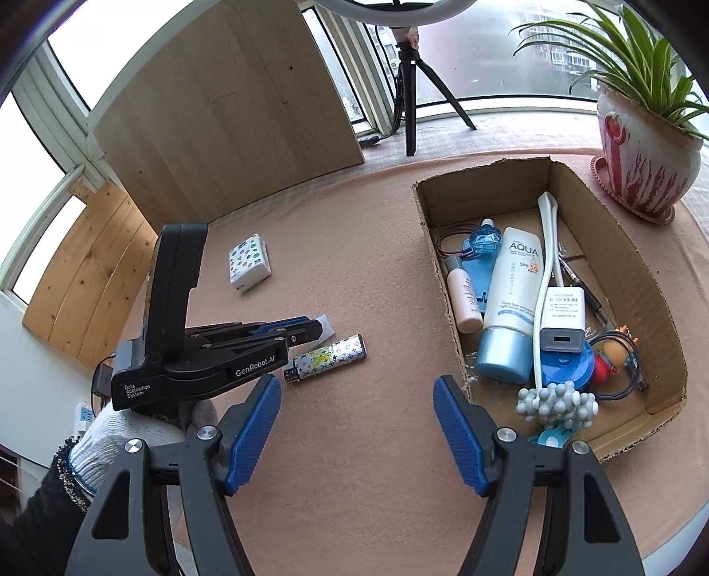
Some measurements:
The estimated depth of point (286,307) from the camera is 12.1 in.
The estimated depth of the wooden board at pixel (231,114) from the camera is 13.9 in.
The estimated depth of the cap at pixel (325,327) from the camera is 10.7 in.
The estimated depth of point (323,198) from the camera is 15.6 in.
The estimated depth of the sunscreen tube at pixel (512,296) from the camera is 7.1 in.
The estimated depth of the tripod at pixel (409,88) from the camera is 12.3 in.
